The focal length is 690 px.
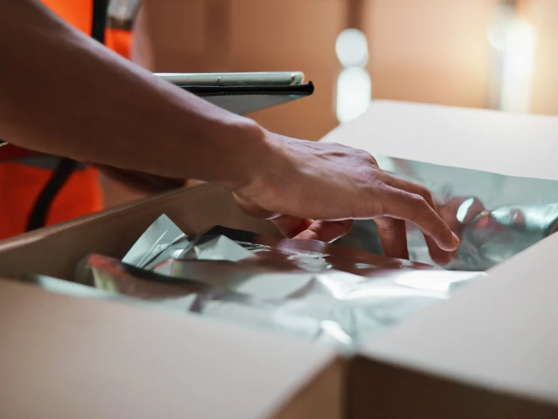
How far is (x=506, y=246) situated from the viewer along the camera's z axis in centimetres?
66

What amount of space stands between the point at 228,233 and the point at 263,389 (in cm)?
27

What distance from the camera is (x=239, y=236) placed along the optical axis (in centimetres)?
55

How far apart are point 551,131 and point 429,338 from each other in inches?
20.9

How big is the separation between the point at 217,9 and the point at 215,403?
1.09 m

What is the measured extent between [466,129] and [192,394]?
1.93 feet

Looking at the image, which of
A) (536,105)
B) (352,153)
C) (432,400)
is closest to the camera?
(432,400)

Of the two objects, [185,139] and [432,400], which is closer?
[432,400]

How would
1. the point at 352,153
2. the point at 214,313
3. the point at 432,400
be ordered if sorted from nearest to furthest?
1. the point at 432,400
2. the point at 214,313
3. the point at 352,153

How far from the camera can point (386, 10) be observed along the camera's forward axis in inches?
45.2

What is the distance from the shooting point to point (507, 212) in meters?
0.66

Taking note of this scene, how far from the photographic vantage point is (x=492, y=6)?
3.47 feet

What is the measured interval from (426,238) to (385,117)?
249 mm

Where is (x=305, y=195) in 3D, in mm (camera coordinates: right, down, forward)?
(20, -11, 513)

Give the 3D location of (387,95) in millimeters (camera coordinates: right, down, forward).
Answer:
(186, -196, 1187)

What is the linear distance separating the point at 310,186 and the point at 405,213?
0.10 meters

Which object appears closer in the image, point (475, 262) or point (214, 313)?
point (214, 313)

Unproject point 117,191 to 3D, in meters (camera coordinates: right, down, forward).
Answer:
(-0.34, -0.04, 1.43)

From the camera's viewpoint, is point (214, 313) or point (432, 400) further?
point (214, 313)

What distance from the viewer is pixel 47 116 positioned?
422 mm

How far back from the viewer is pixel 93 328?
13.6 inches

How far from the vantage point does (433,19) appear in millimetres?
1118

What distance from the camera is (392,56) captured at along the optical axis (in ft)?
3.81
